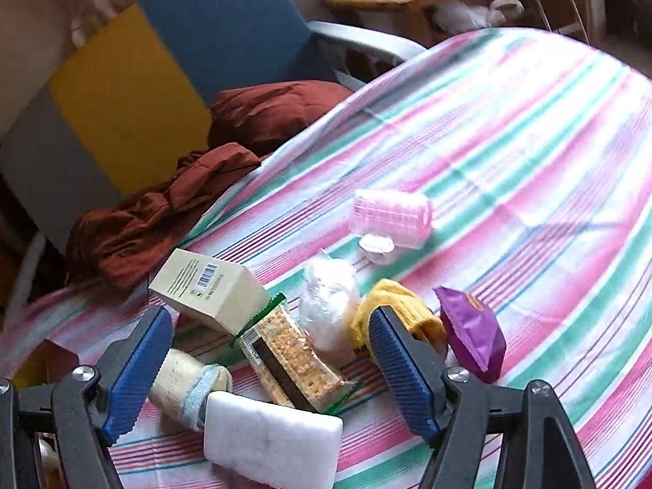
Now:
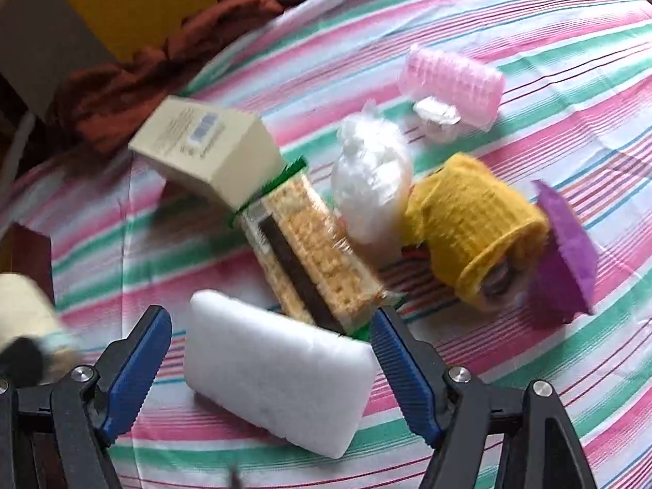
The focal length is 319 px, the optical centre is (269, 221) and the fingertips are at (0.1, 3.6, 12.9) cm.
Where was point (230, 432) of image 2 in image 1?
out of view
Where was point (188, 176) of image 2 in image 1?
[198, 312]
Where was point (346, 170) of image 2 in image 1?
[308, 302]
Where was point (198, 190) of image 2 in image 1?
[206, 321]
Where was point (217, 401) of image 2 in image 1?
[228, 467]
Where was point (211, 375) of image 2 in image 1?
[223, 450]
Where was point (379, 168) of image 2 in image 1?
[330, 298]
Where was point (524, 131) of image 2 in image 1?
[454, 237]
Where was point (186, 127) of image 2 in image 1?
[193, 275]
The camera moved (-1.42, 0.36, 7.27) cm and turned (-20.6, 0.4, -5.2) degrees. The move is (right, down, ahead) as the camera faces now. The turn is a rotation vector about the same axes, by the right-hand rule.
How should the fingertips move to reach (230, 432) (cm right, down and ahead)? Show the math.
In image 1: out of view, so can't triangulate
Estimated depth ≈ 15.2 cm
Right of the camera ≈ -2.3 cm
Down from the camera ≈ 12.0 cm
From the fingertips = (right, down, depth) - fingertips = (-2.3, 12.0, 15.2) - (0.1, 3.6, 12.9) = (-2.4, 8.4, 2.3) cm
Is that point where the fingertips would close? no
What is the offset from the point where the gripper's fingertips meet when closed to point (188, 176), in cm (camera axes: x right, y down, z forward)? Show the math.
In image 1: (198, 312)
Lens distortion: too large to triangulate
Estimated depth ≈ 18.6 cm
Right of the camera ≈ -4.9 cm
Down from the camera ≈ -2.7 cm
From the fingertips = (right, down, depth) - fingertips = (-4.9, -2.7, 18.6) - (0.1, 3.6, 12.9) = (-5.0, -6.3, 5.7) cm
Is that point where the fingertips would close? no
